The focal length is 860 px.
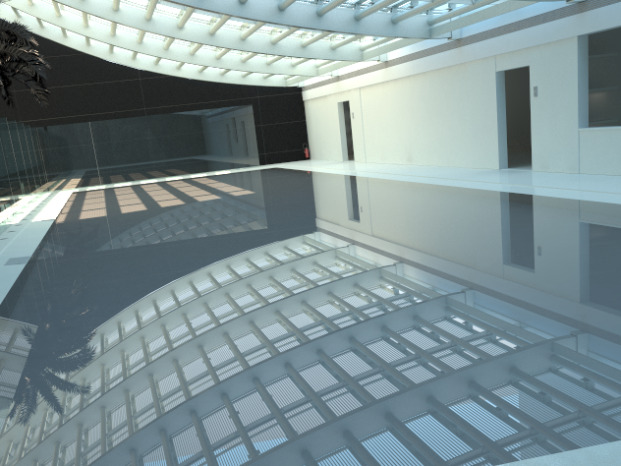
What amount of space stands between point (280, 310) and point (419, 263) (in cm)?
228

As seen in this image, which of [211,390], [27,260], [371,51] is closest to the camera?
[211,390]

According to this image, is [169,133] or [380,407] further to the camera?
[169,133]

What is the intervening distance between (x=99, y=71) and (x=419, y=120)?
1786 cm

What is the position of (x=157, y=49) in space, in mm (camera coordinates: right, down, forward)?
(-5584, -6505, 33644)

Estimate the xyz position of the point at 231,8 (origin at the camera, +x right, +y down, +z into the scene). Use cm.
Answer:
(-188, -520, 2210)

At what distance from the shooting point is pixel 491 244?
10447mm

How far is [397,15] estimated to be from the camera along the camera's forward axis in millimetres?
22580

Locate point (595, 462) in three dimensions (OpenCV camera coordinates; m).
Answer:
(1.28, 1.01, 3.70)

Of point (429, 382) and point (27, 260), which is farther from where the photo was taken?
point (27, 260)

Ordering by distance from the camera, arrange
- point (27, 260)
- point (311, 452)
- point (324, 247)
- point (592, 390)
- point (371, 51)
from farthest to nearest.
point (371, 51) → point (27, 260) → point (324, 247) → point (592, 390) → point (311, 452)

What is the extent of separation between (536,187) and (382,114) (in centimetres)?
1449

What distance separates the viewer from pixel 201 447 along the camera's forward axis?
14.7 ft

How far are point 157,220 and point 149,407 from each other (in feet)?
45.0

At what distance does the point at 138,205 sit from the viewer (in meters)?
24.1

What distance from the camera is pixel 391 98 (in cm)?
2956

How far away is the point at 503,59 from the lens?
2125 cm

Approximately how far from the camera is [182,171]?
39.4m

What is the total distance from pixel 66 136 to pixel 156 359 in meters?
33.3

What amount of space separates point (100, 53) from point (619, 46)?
82.0 ft

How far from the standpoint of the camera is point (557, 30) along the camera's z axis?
18.6 meters

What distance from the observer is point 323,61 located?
33753 mm

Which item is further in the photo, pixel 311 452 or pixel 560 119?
pixel 560 119
